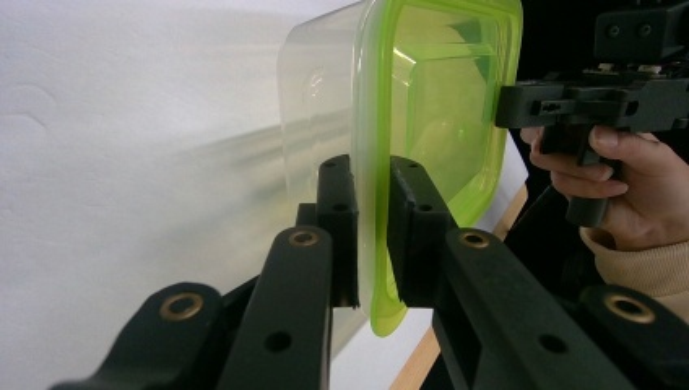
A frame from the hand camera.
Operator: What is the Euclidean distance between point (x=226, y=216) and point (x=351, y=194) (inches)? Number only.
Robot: 2.8
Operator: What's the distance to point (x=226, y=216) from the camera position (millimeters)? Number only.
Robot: 143
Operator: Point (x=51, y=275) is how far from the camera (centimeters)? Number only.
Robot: 9.8
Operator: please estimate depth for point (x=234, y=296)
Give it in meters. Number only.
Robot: 0.068
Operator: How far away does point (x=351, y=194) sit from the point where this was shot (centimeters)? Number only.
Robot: 9.1
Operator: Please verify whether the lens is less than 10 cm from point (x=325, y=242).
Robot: yes
